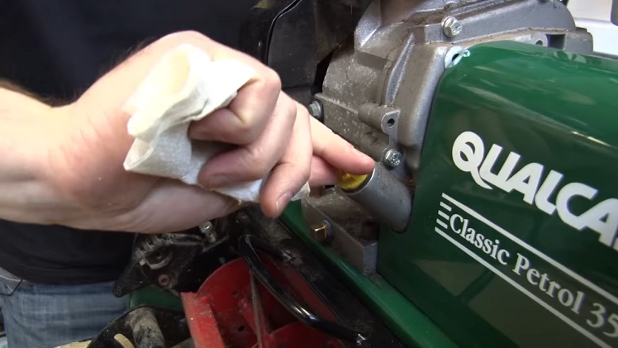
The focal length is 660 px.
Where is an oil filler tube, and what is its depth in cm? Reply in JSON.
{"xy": [380, 196], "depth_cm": 49.7}
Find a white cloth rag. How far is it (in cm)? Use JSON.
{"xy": [177, 111], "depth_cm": 30.9}
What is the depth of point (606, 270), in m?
0.379
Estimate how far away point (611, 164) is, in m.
0.373
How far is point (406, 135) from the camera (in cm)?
49.7
